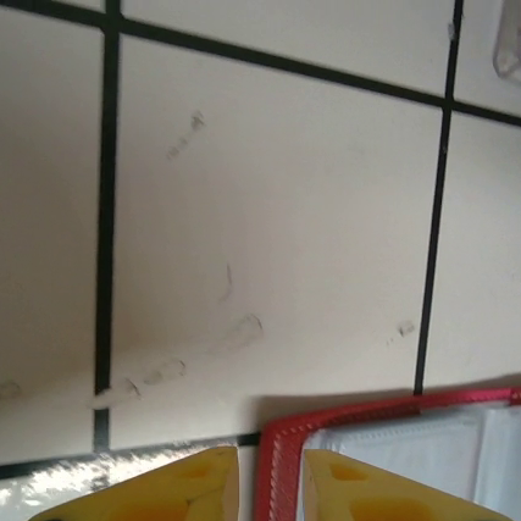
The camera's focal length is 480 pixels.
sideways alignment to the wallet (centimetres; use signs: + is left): -9
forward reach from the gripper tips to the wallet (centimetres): 6
